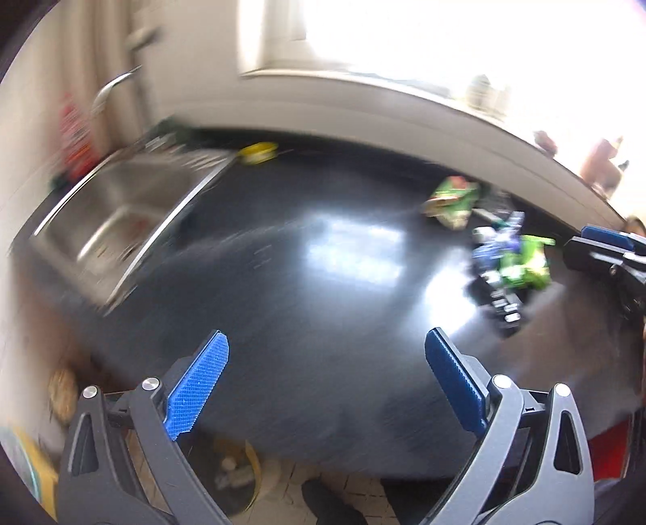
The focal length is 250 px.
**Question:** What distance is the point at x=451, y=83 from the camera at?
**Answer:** About 0.372 m

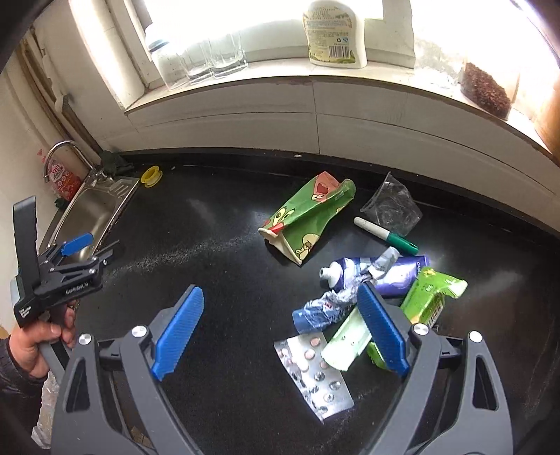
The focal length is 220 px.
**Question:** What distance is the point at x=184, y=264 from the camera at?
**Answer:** About 0.307 m

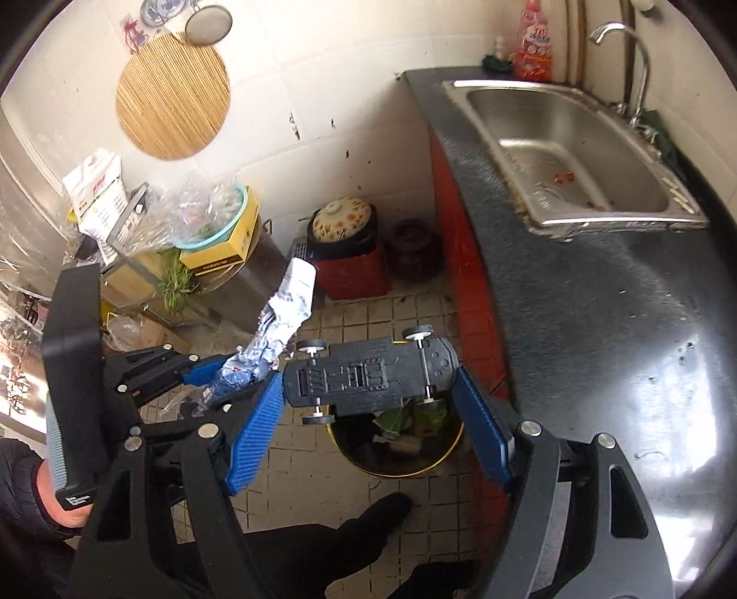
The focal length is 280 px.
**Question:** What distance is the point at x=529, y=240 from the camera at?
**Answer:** About 0.247 m

